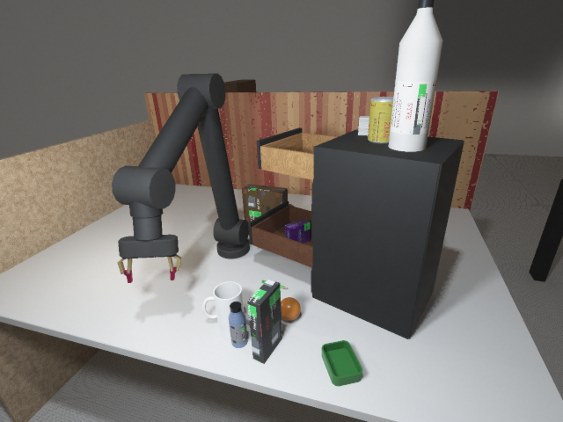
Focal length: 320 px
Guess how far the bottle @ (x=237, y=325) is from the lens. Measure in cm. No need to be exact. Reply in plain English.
84 cm.
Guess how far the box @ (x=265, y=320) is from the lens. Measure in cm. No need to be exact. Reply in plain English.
78 cm.
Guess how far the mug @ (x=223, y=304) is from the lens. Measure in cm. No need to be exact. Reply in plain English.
89 cm.
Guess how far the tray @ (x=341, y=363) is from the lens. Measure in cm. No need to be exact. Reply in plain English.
82 cm.
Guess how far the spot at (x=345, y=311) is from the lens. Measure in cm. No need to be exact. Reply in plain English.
99 cm.
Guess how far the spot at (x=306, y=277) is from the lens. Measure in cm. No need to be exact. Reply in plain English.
115 cm.
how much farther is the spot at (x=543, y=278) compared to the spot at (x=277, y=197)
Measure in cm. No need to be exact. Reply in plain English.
That's about 79 cm.
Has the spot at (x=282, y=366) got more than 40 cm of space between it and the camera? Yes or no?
Yes.
